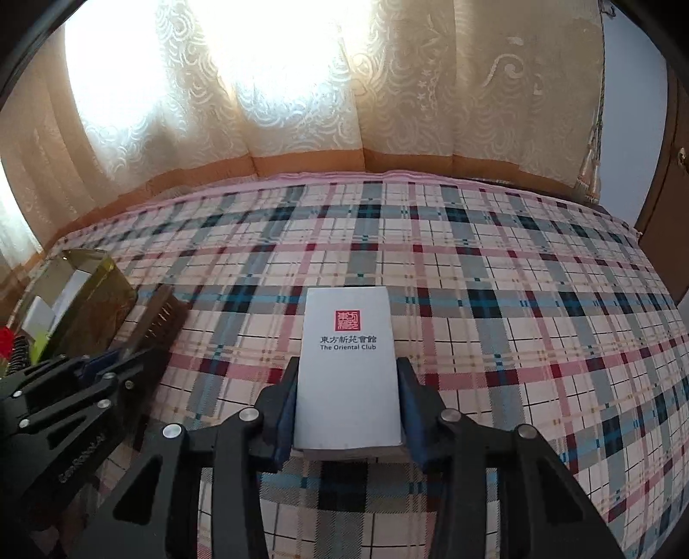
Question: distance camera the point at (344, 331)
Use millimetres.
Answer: Roughly 115mm.

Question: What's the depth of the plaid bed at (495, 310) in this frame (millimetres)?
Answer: It's about 154mm away.

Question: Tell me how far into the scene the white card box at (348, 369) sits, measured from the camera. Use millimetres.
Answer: Approximately 104mm.

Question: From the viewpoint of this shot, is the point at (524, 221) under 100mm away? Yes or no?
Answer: No

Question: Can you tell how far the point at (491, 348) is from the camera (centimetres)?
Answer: Looks like 13.6cm.

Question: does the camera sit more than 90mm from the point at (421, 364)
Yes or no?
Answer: Yes

